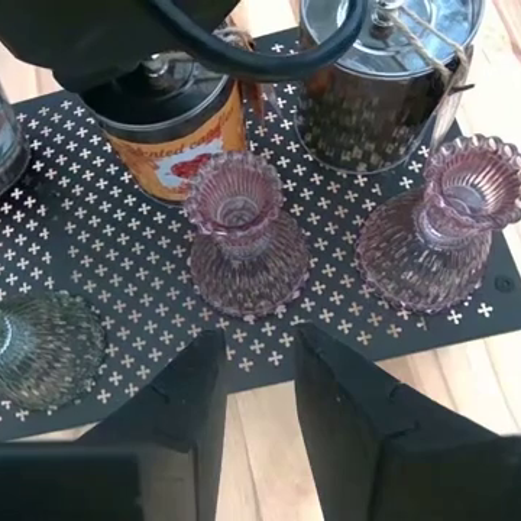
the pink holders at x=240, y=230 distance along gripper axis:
8 cm
